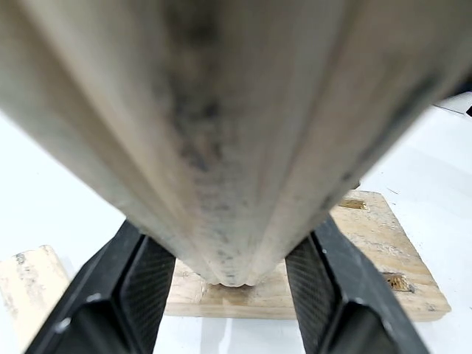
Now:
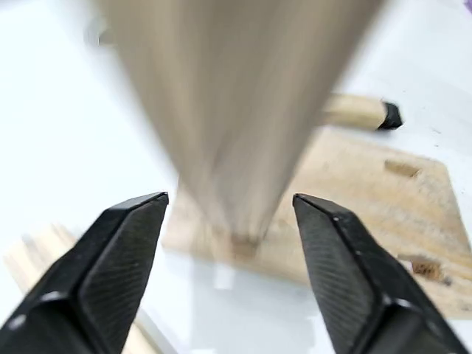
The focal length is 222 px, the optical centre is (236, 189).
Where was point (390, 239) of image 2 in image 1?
hidden
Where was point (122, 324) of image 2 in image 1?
on the gripper
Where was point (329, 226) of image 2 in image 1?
on the gripper
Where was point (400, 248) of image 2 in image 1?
hidden
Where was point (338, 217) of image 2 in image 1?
on the gripper
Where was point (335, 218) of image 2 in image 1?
on the gripper
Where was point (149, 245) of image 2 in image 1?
on the gripper
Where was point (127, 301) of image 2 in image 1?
on the gripper
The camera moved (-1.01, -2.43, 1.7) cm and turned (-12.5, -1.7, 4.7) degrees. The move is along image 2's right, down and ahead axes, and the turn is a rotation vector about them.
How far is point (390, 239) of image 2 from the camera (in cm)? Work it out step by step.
Match in image 1: hidden, so can't triangulate
Depth ≈ 15.4 cm
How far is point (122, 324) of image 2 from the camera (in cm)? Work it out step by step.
Match in image 1: it moves with the camera, so can't triangulate
Depth ≈ 6.5 cm
